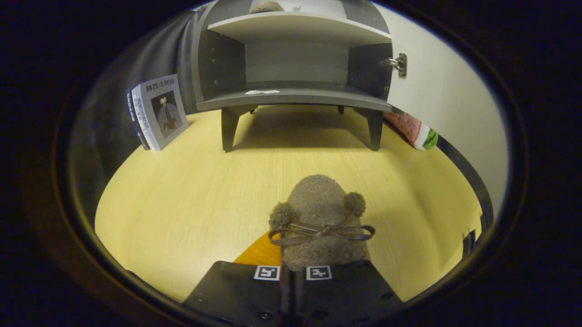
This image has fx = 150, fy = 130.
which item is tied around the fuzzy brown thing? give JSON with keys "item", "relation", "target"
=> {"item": "ribbon bow", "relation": "on", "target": "fuzzy brown plush item"}
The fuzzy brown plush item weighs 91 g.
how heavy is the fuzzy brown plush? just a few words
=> 91 g
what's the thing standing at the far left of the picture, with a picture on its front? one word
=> Book
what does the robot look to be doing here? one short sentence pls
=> The gripper seems to be handling a fuzzy brown plush item near an open cabinet.
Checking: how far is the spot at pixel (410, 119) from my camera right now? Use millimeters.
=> Approximately 308 mm
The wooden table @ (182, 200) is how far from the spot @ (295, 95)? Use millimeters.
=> Approximately 268 mm
